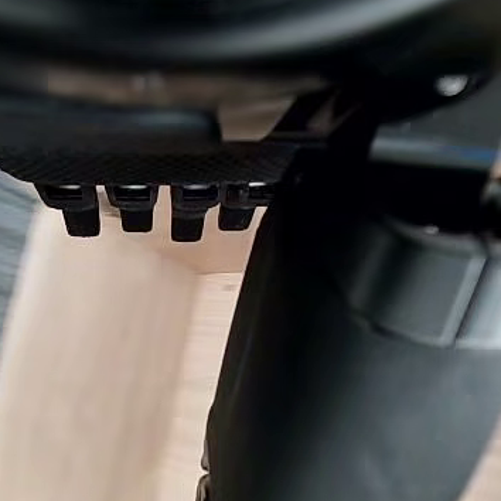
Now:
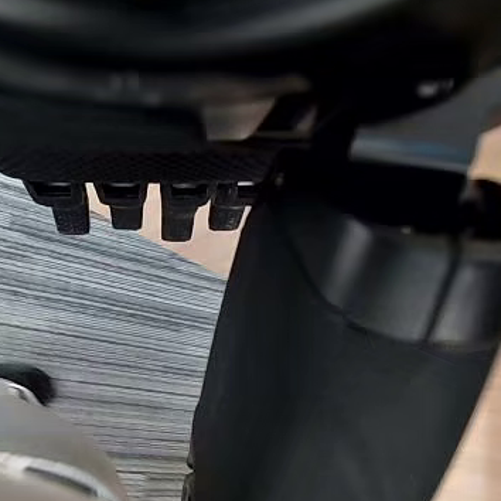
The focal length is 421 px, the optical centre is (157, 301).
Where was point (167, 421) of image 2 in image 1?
out of view
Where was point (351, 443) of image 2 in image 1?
on the gripper
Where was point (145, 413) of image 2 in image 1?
out of view
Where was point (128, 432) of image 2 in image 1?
out of view
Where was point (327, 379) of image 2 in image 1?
on the gripper
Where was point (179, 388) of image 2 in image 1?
out of view
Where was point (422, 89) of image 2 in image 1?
on the gripper
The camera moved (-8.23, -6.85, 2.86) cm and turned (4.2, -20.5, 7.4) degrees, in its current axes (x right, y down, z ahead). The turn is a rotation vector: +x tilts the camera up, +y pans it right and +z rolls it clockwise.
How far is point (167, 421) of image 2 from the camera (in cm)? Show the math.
Match in image 1: out of view, so can't triangulate
Depth ~ 64.4 cm
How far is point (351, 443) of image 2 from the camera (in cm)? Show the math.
Match in image 1: it moves with the camera, so can't triangulate
Depth ~ 5.0 cm
